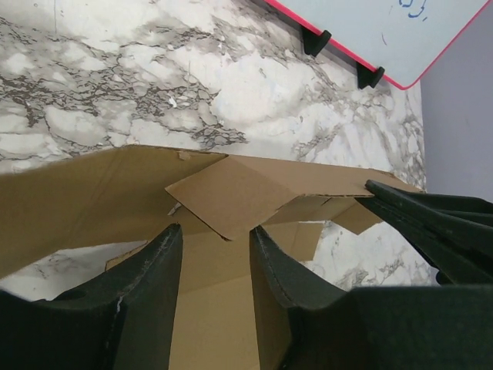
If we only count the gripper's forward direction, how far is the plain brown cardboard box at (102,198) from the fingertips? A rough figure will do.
Approximately 1 centimeter.

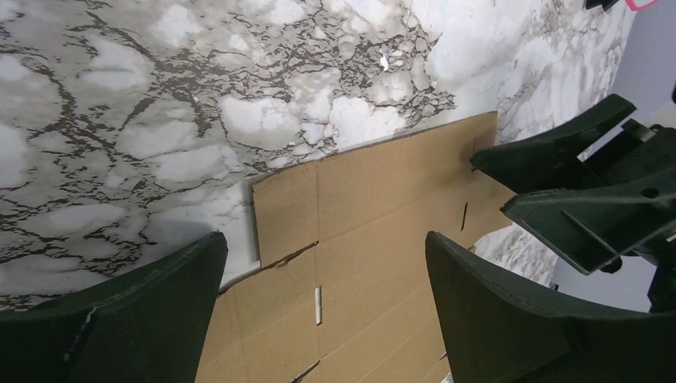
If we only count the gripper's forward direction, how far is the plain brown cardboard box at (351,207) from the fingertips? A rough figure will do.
Approximately 5 centimeters.

